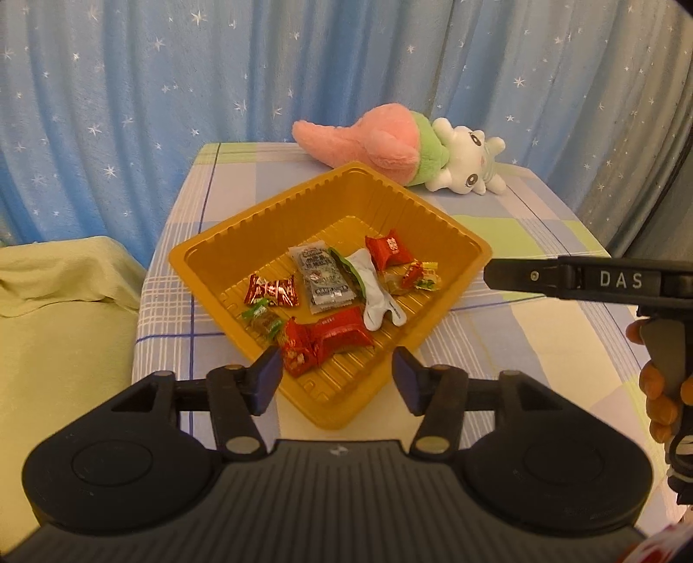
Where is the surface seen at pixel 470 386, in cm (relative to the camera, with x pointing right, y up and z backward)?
(4.1, -3.5, -9.1)

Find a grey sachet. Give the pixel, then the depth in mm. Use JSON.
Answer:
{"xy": [322, 279], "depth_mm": 327}

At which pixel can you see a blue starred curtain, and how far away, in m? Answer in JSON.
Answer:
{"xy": [131, 86], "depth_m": 0.480}

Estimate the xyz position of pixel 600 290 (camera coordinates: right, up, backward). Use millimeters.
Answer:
(125, -8, -117)

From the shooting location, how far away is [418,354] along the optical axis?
31.3 cm

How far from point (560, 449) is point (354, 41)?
738mm

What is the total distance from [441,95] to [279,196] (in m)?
0.509

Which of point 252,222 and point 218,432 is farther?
point 252,222

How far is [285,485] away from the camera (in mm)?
49

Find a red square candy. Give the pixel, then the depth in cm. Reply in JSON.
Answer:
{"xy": [387, 252], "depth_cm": 36.0}

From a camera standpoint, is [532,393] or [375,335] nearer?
[532,393]

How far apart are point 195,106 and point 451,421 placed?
0.697m

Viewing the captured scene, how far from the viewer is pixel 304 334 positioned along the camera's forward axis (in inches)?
11.24

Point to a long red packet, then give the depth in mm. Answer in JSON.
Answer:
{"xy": [329, 339], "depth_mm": 277}

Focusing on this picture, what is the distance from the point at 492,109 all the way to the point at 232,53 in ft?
1.999

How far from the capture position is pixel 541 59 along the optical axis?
536 millimetres

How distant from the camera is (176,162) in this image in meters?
0.636

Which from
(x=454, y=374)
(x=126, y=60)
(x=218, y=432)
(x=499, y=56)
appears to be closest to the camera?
(x=218, y=432)

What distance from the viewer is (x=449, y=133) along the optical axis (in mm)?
477

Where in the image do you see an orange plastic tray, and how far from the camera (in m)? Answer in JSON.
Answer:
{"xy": [208, 255], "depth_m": 0.296}

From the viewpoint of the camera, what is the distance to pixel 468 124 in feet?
2.360

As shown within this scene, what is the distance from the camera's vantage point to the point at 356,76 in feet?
2.061

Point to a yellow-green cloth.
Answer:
(56, 304)
